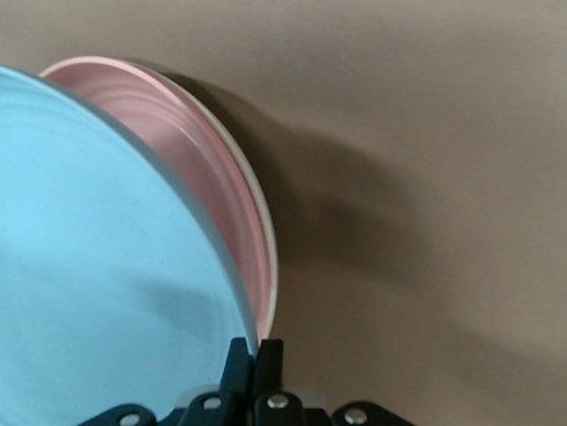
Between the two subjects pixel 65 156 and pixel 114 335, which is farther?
pixel 114 335

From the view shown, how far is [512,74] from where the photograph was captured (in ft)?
0.583

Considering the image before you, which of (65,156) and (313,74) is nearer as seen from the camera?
(65,156)

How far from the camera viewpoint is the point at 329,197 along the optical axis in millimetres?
225

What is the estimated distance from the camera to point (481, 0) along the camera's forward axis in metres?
0.176

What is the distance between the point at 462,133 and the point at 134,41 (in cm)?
17.9

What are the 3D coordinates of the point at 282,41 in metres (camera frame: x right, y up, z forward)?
(0.000, 0.080, 0.216)

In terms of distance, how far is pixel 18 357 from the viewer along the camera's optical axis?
216mm

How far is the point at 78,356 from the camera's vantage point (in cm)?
20.5

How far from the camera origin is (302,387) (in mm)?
255

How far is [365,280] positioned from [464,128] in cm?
8.4

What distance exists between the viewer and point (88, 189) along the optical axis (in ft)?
0.563

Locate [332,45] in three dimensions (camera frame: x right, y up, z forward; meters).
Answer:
(0.022, 0.075, 0.208)

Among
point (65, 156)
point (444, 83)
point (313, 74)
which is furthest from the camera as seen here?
point (313, 74)

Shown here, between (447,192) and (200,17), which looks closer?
(447,192)

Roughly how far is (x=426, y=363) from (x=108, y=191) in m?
0.162

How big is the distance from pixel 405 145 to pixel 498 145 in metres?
0.038

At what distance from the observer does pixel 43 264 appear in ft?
0.638

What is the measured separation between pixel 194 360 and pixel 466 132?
142mm

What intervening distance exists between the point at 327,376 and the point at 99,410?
0.369 feet

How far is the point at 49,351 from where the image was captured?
20.9 centimetres

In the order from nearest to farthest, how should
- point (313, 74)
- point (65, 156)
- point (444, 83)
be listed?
point (65, 156), point (444, 83), point (313, 74)

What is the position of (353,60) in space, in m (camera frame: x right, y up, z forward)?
(0.031, 0.068, 0.206)
